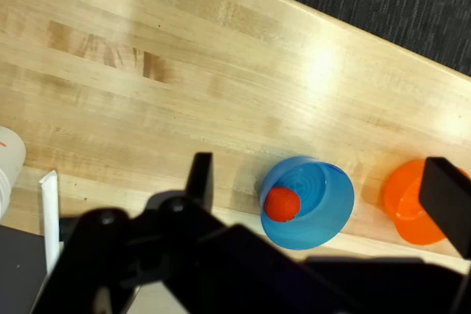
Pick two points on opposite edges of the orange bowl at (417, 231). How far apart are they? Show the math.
Real size ≈ 11.3 cm
Edge pixels: (397, 166), (419, 245)
Size in the image = sqrt((419 - 397)^2 + (245 - 166)^2) = 82 px
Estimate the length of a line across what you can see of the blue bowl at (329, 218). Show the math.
Real size ≈ 11.8 cm
Edge pixels: (260, 203), (354, 203)
Size in the image = 354 - 260 = 94 px
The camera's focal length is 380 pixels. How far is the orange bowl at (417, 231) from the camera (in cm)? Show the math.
Distance from the camera = focal length * real size / size in the image = 380 * 11.3 / 82 = 52.4 cm
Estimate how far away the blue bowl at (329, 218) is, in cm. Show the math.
Distance from the camera = focal length * real size / size in the image = 380 * 11.8 / 94 = 47.7 cm
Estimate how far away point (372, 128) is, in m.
0.499
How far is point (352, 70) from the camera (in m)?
0.465
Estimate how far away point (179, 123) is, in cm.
43.0
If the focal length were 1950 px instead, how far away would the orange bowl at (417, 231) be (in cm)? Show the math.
Distance from the camera = focal length * real size / size in the image = 1950 * 11.3 / 82 = 268.7 cm
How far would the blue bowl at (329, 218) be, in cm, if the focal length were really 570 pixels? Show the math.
Distance from the camera = focal length * real size / size in the image = 570 * 11.8 / 94 = 71.6 cm
